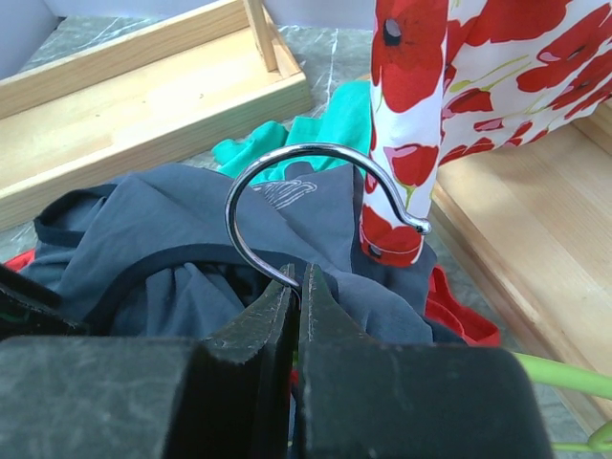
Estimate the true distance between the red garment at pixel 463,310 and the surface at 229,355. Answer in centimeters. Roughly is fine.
35 cm
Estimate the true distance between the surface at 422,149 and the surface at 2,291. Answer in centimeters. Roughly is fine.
24 cm
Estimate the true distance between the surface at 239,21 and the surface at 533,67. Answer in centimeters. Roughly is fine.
52 cm
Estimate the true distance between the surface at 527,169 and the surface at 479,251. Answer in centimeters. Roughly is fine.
15 cm
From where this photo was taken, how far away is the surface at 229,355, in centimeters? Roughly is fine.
4 cm
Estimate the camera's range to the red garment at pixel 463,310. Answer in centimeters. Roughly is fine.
35 cm
